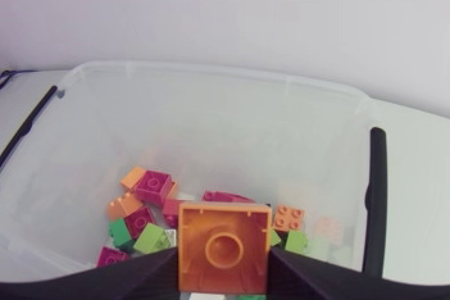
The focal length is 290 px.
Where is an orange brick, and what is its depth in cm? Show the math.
Location: (223, 245)
Opposite edges: (177, 245), (270, 249)
Span in pixels = sqrt((270 - 177)^2 + (249 - 245)^2) = 93 px
True span ≈ 3.3 cm
Distance from the camera = focal length * true span / span in pixels = 290 * 3.3 / 93 = 10.3 cm
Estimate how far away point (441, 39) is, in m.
0.316
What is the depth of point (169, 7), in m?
0.417
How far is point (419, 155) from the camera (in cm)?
36.5
